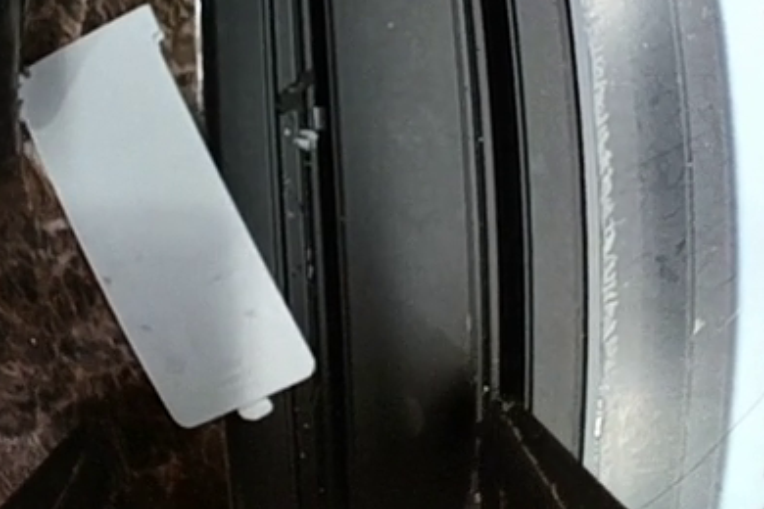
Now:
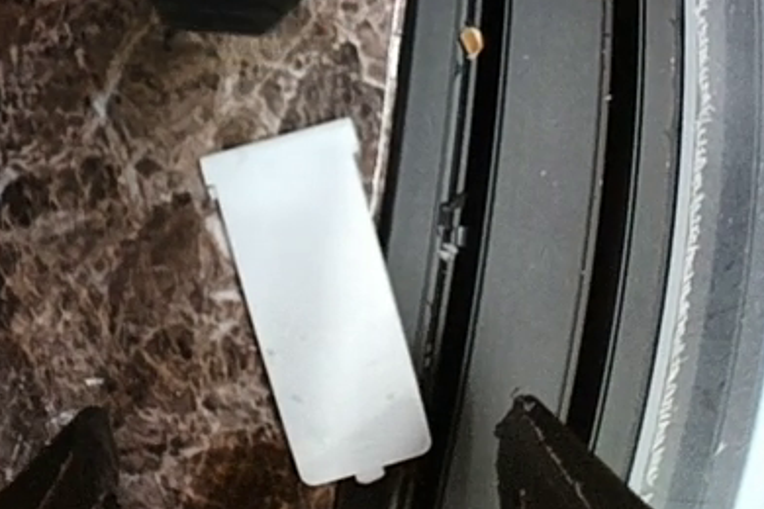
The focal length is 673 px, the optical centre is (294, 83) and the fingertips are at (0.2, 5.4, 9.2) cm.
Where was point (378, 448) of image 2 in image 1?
[253, 375]
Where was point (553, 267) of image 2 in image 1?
[428, 134]
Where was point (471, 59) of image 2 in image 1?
out of view
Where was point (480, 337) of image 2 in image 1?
[352, 232]
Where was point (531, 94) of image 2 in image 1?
out of view
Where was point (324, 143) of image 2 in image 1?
[123, 37]
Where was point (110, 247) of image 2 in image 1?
out of view
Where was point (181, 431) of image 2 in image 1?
[46, 383]
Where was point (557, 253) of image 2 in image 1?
[430, 118]
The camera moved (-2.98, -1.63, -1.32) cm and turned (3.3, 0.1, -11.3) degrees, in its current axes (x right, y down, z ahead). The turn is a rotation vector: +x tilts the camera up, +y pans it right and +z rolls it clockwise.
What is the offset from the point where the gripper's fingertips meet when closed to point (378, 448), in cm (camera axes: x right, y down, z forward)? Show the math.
Match in image 1: (253, 375)
Lens distortion: too large to triangulate
Depth ≈ 10.4 cm
Right of the camera ≈ 1.4 cm
Down from the camera ≈ 6.3 cm
Offset = (right, down, depth) - fingertips = (1.4, 6.3, 10.4) - (0.2, 5.4, 9.2) = (1.2, 0.9, 1.2) cm
Between the fingers? maybe
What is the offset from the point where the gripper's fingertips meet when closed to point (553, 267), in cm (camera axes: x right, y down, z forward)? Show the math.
Match in image 1: (428, 134)
Lens distortion: too large to triangulate
Depth ≈ 11.4 cm
Right of the camera ≈ 4.7 cm
Down from the camera ≈ 3.4 cm
Offset = (right, down, depth) - fingertips = (4.7, 3.4, 11.4) - (0.2, 5.4, 9.2) = (4.5, -2.0, 2.2) cm
Between the fingers? no
